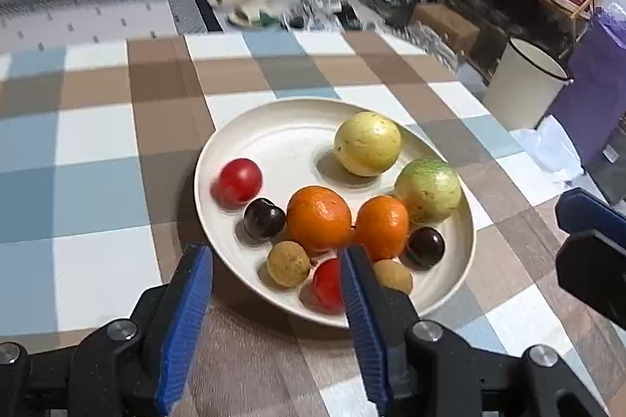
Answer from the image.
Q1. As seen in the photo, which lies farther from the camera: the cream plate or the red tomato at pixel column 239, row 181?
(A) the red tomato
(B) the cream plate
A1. (B) the cream plate

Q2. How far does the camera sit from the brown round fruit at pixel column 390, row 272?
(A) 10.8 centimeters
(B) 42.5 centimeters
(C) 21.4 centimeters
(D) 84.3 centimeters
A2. (C) 21.4 centimeters

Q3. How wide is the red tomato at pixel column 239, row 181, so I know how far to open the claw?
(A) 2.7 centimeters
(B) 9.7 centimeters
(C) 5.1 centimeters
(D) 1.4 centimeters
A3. (A) 2.7 centimeters

